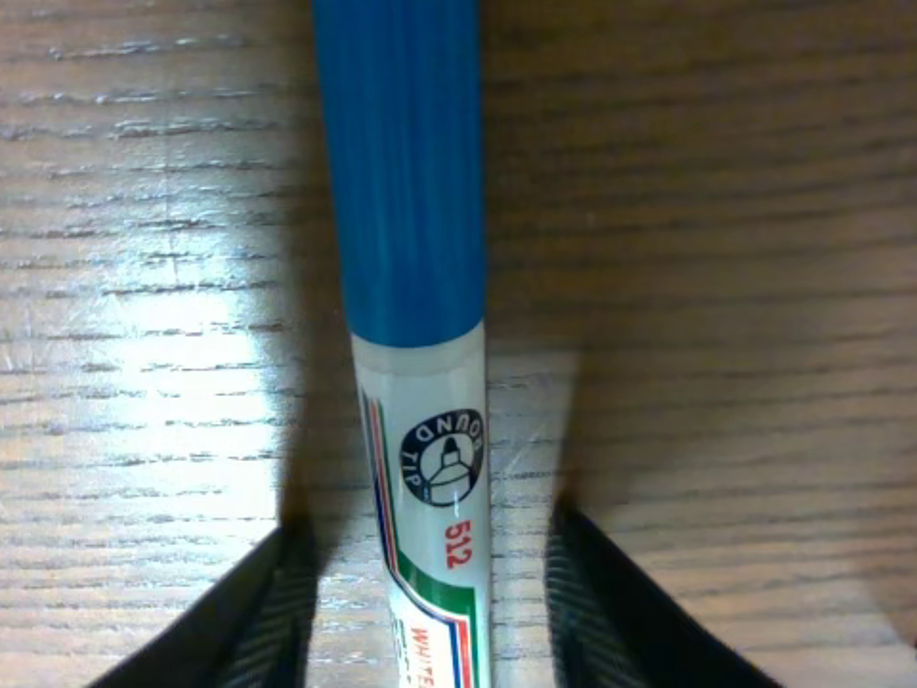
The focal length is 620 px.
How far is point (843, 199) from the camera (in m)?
0.071
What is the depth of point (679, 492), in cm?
9.2
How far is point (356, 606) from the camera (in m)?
0.105
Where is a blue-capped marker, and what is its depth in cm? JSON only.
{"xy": [398, 46], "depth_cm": 5.1}
